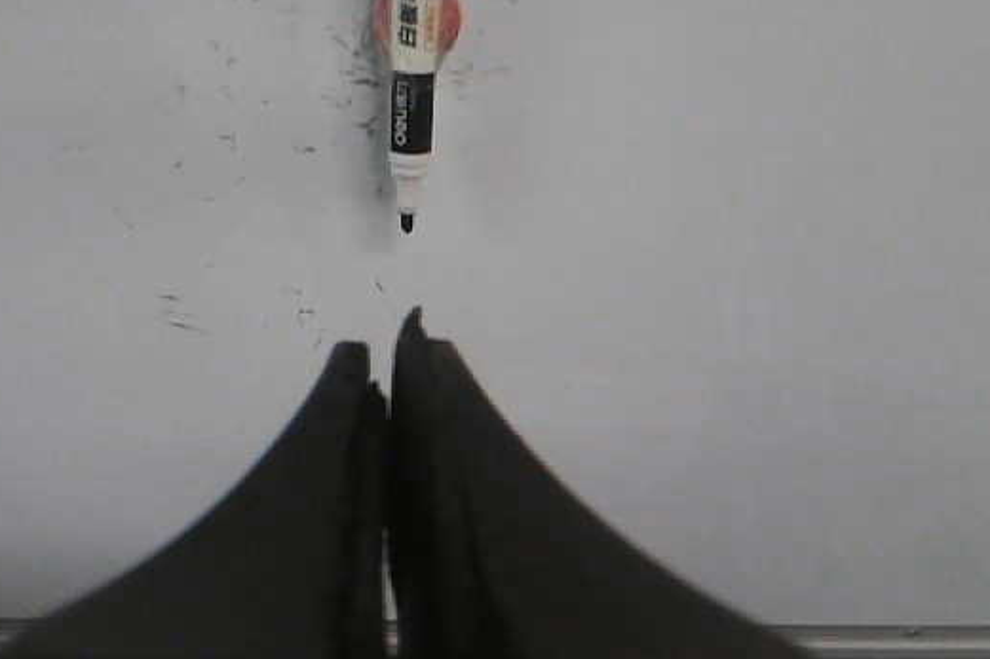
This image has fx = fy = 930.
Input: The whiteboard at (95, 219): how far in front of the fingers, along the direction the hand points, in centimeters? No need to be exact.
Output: 23 centimeters
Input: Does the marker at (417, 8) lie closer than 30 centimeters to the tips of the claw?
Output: yes
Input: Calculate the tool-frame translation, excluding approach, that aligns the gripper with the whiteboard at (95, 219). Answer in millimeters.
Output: left by 108 millimeters, down by 56 millimeters
